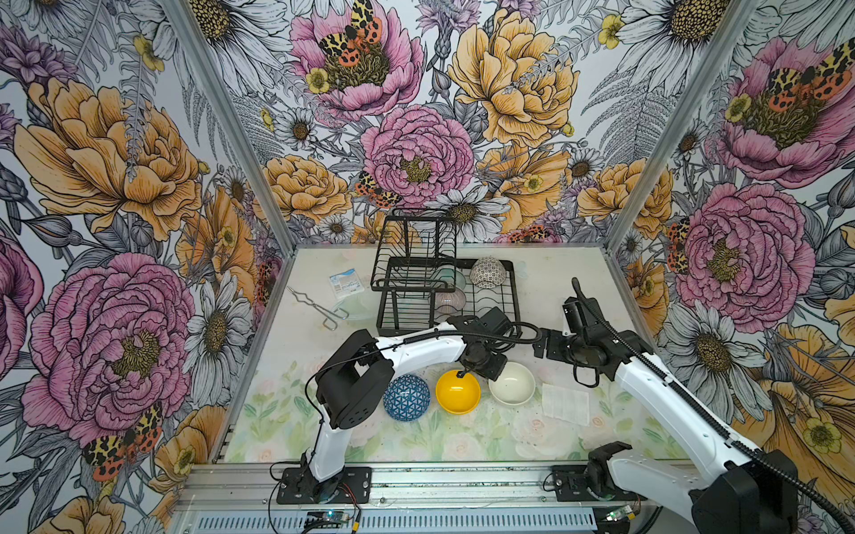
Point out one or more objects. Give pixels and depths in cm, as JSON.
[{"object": "brown patterned ceramic bowl", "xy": [486, 272], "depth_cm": 112.0}, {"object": "mint green ceramic bowl", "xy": [449, 276], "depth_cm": 81.8}, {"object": "clear plastic compartment box", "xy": [566, 404], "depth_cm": 87.2}, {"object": "metal wire tongs", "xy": [330, 317], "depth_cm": 104.8}]
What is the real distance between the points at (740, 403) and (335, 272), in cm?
114.3
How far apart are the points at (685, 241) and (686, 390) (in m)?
0.590
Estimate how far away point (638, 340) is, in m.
0.568
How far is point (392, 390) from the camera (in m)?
0.863
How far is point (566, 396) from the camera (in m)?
0.887
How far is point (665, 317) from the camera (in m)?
0.996
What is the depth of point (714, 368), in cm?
82.3
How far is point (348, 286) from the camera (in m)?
1.115
